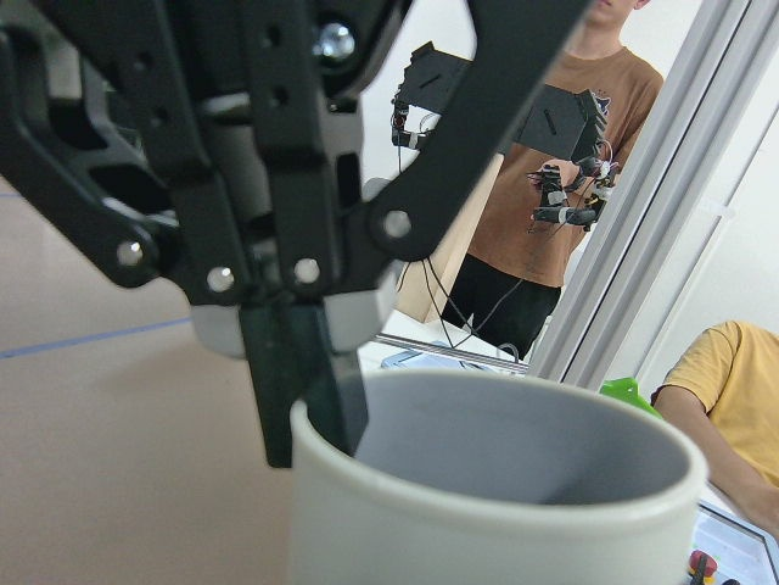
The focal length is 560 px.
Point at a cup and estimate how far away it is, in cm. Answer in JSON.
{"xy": [482, 478], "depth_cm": 15.7}
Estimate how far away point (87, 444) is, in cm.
42.1
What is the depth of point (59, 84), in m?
0.115
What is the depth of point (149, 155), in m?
0.104
